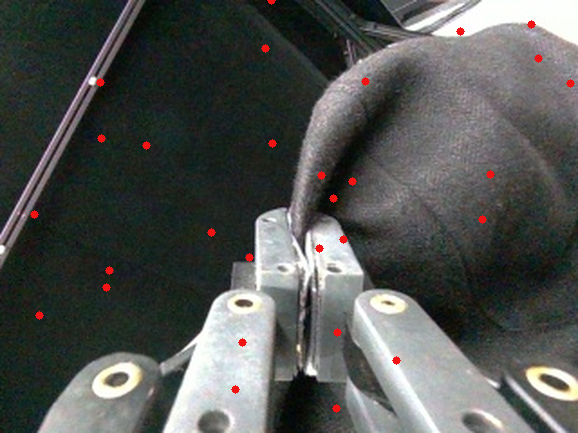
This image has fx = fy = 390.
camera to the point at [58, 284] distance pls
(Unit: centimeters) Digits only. 113.8
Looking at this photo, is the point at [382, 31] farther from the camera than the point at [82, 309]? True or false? True
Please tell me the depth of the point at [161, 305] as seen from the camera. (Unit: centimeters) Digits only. 132.8
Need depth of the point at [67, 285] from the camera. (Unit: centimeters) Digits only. 115.4
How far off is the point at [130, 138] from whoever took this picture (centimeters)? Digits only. 122.4
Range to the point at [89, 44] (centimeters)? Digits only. 112.0
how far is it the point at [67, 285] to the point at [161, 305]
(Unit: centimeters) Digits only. 31.0
